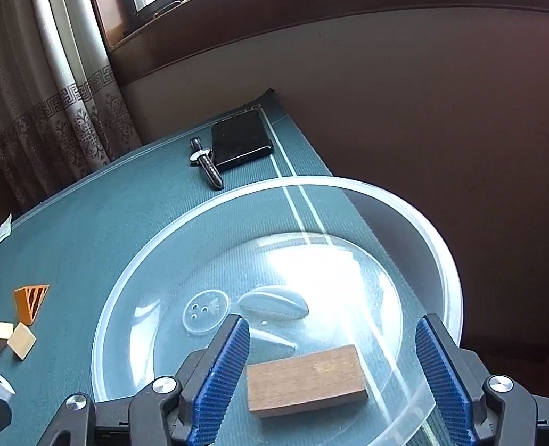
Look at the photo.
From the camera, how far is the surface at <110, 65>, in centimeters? 69.2 cm.
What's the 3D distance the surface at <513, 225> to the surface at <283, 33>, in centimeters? 50.6 cm.
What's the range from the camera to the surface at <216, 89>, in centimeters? 60.8 cm.
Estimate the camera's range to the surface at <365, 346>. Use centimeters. 16.4 cm.
